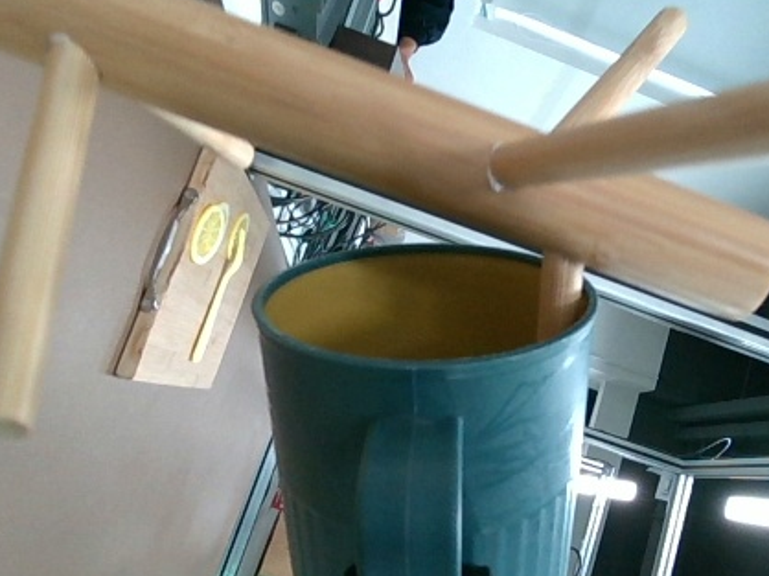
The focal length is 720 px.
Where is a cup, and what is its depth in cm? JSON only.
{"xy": [420, 420], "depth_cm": 13.4}
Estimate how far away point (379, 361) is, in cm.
13.4
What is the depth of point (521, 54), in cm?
327.7
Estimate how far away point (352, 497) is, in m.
0.148
